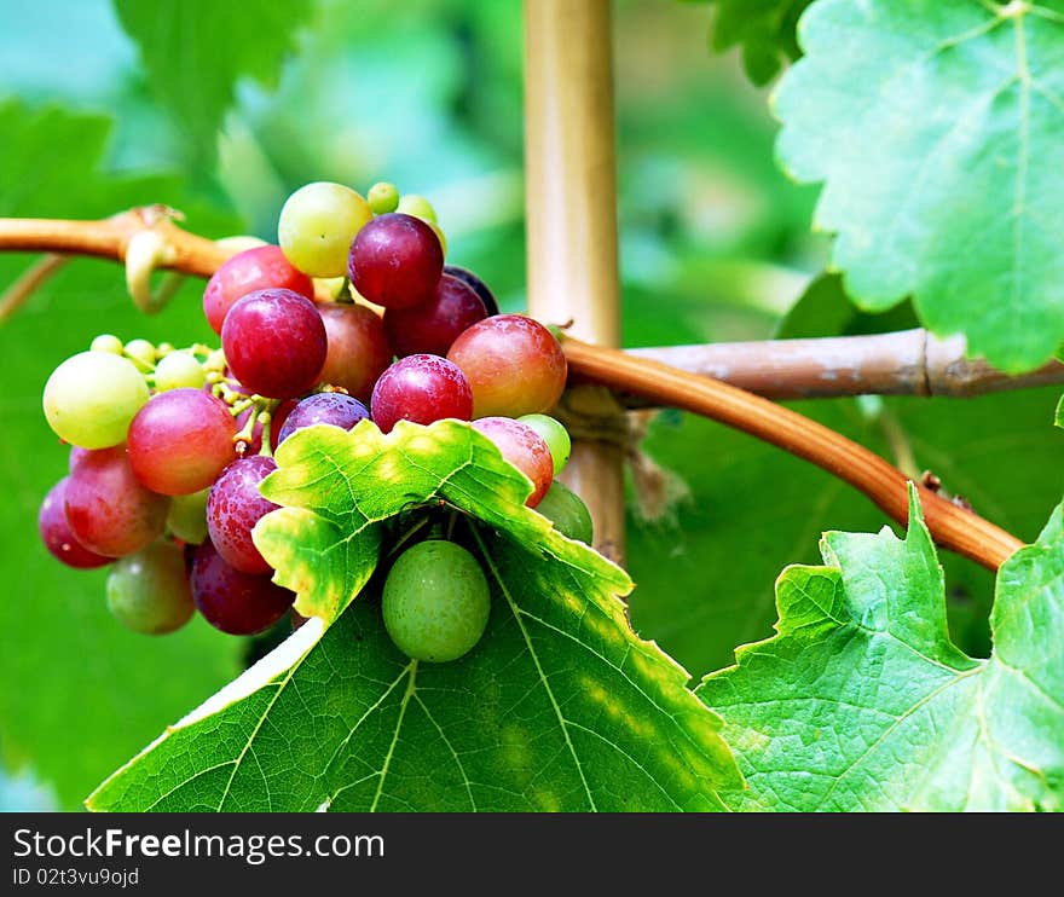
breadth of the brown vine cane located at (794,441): 0.7 cm
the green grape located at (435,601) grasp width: 1.7 cm
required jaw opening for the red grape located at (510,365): 1.8 cm
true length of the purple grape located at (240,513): 1.8 cm
